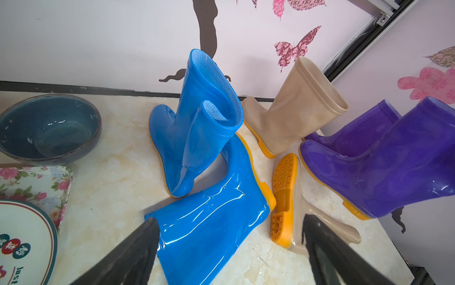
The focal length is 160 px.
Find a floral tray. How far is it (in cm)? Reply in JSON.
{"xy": [45, 180], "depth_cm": 29.3}
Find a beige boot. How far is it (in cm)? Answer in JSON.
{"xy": [308, 103], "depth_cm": 37.4}
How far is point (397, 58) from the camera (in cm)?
57.6
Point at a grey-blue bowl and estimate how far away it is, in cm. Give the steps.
Pixel: (51, 125)
Edges: (50, 94), (50, 165)
Size in the image = 165 − 94 = 71 px
True size ≈ 13.8 cm
Distance from the camera = focal length × true size ÷ size in the image = 160 × 13.8 ÷ 71 = 31.1 cm
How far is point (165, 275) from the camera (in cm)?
28.6
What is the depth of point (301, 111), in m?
0.394
